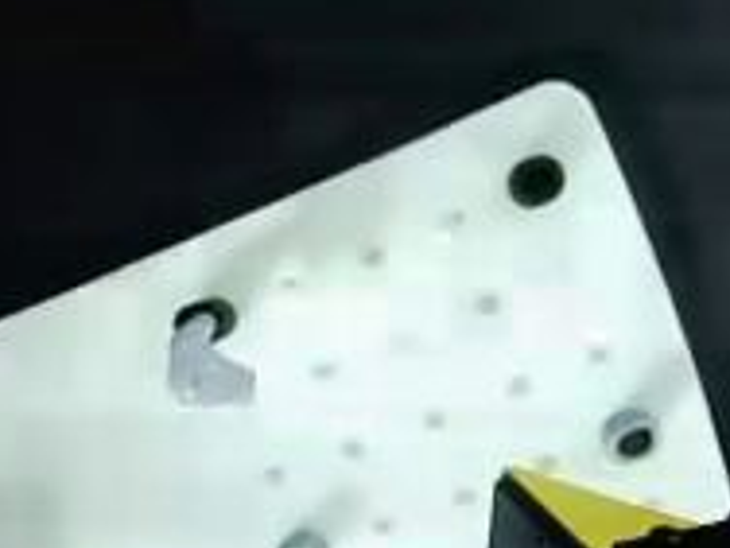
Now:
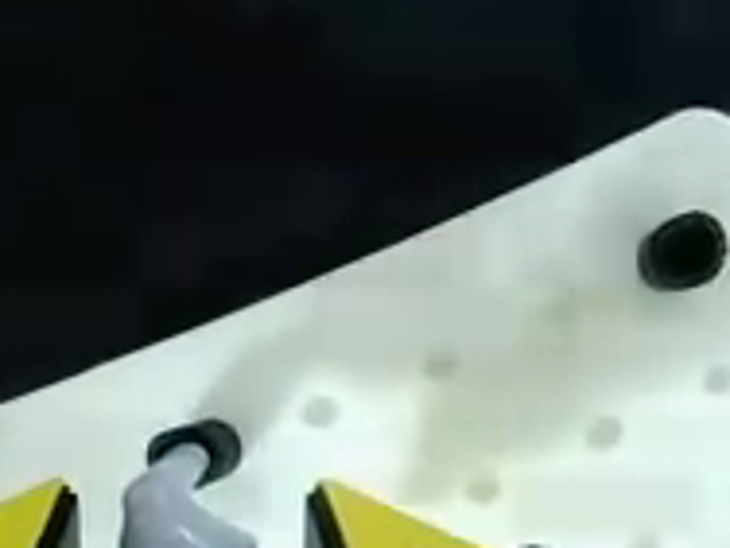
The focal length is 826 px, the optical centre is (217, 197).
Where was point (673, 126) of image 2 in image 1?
[531, 94]
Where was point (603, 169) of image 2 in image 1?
[480, 124]
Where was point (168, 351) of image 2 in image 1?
[180, 253]
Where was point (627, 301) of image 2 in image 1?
[500, 215]
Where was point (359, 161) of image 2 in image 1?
[312, 116]
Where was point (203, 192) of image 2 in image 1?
[201, 138]
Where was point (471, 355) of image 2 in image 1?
[393, 251]
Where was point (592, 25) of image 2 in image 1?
[481, 19]
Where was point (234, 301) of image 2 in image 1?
[225, 216]
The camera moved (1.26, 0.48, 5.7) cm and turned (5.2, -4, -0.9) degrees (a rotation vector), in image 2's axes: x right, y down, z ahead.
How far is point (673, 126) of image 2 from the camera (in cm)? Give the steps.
Match in image 1: (531, 94)
Lens distortion: too large to triangulate
Depth ~ 11.4 cm
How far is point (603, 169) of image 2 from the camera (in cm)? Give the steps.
Match in image 1: (480, 124)
Lens distortion: too large to triangulate
Depth ~ 11.7 cm
